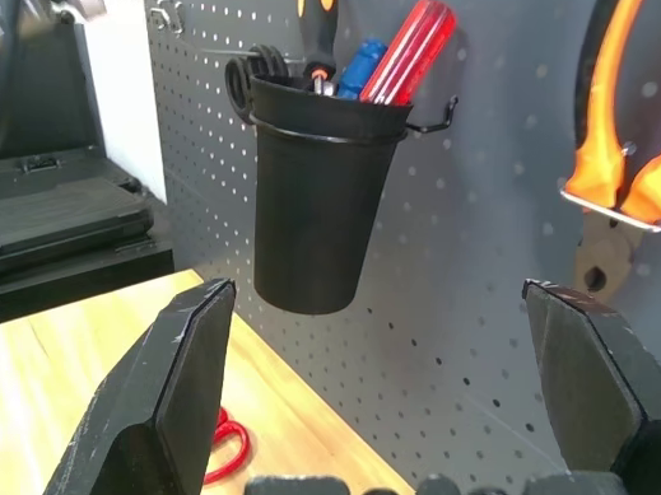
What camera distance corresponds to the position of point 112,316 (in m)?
0.60

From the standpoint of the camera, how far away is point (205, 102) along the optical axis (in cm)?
52.9

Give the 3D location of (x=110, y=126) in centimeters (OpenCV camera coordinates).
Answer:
(-52.8, -29.1, 121.7)

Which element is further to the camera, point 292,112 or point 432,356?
point 432,356

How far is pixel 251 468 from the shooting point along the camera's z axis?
412 millimetres

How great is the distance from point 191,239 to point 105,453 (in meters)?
0.61

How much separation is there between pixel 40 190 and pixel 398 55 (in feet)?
3.36

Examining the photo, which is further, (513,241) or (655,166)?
(513,241)

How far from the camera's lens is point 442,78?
28.3 centimetres

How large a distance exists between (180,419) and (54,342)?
537 millimetres

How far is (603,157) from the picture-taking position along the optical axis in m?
0.19

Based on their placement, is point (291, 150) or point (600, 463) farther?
point (291, 150)

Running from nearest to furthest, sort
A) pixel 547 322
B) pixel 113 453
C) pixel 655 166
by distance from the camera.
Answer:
1. pixel 113 453
2. pixel 547 322
3. pixel 655 166

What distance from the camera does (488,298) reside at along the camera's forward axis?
0.954 ft

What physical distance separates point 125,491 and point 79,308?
598 millimetres

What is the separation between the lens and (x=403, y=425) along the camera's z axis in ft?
1.26

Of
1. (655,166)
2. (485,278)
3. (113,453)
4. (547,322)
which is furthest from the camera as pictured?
(485,278)

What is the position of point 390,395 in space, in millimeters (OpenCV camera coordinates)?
(48, 116, 390)

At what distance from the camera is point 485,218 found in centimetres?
28.0

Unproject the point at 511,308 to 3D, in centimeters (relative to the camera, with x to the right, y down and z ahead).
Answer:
(10.2, 3.4, 27.9)

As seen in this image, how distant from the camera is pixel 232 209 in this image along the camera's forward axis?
1.764ft

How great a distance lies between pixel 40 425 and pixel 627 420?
491 mm

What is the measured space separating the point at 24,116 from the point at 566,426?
1420mm
